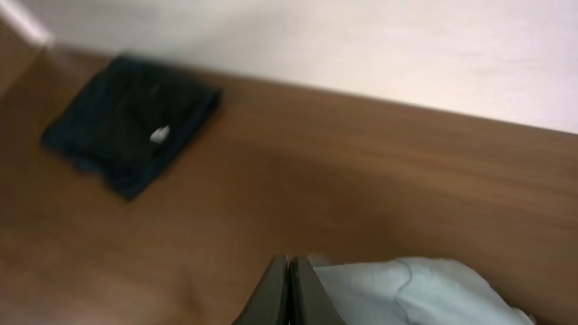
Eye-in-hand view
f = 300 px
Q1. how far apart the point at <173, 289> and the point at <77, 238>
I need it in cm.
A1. Approximately 20.2 centimetres

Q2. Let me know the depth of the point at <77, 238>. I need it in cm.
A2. Approximately 49.5 centimetres

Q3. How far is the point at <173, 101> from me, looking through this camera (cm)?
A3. Approximately 54.3 centimetres

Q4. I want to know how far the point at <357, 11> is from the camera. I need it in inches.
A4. Approximately 16.0 inches

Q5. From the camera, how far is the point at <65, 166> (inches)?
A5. Approximately 22.4 inches

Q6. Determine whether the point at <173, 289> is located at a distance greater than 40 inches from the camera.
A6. No

